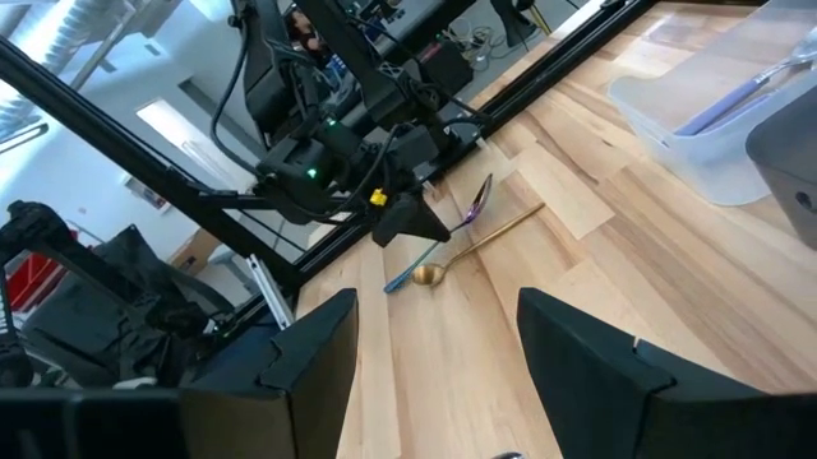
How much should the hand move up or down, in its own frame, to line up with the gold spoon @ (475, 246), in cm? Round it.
In the gripper's own frame, the vertical correction needed to align with the gold spoon @ (475, 246) is 13 cm down.
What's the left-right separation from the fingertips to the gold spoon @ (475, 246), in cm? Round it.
For the gold spoon @ (475, 246): 7 cm to the right.
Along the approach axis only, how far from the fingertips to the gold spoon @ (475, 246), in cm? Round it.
36 cm forward.
